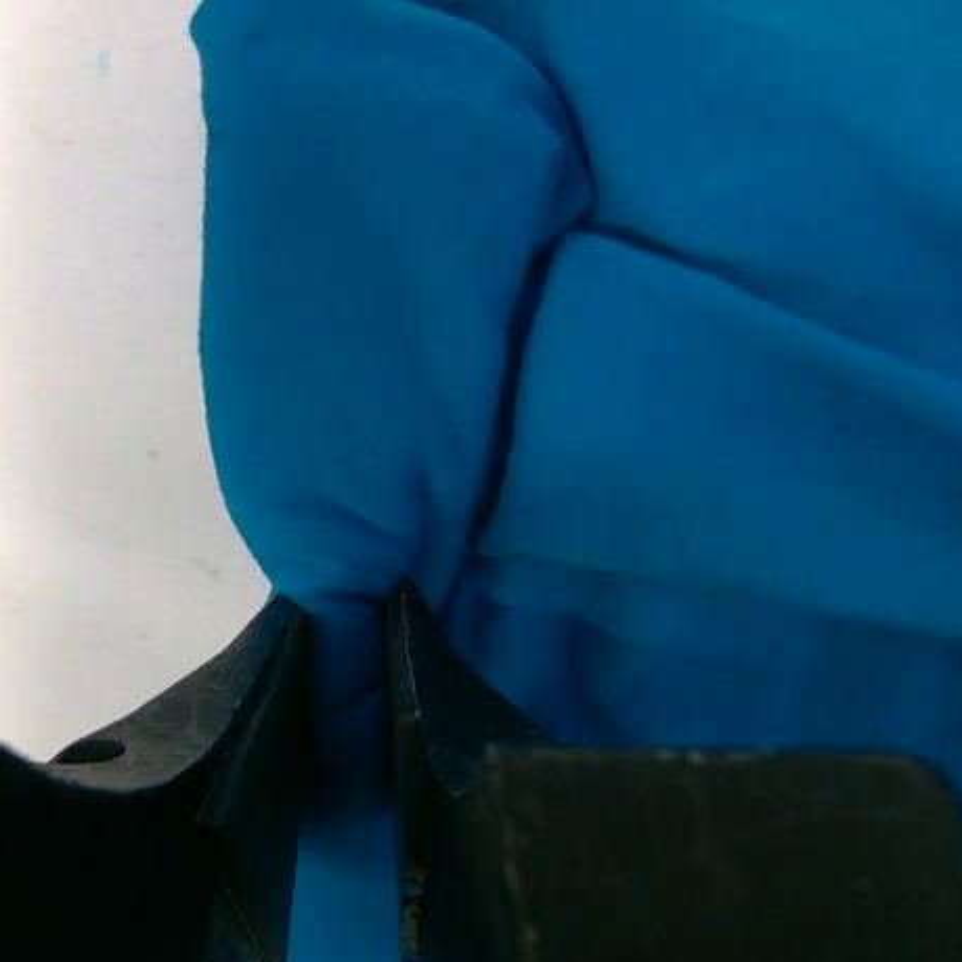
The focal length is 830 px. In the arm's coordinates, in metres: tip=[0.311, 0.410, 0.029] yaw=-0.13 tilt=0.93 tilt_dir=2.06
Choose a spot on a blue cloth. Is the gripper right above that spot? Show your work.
Blue cloth: pixel (619, 315)
Where the gripper would land: (406, 582)
Error right in the picture ~ 0.046 m
Error up in the picture ~ 0.049 m
Picture right, in the arm's axes = (cos(yaw), sin(yaw)) = (cos(-0.13), sin(-0.13)) = (0.992, -0.130)
Picture up, in the arm's axes = (-sin(yaw), cos(yaw)) = (0.130, 0.992)
Move = error right * picture right + error up * picture up = 0.046 * (0.992, -0.130) + 0.049 * (0.130, 0.992) = (0.052, 0.043) m
Goal = tip + move = (0.311, 0.410) + (0.052, 0.043) = (0.363, 0.453) m
Length of the move = sqrt(0.052**2 + 0.043**2) = 0.067 m
Lined up (within 0.02 m)? 0.067 >= 0.02, so no
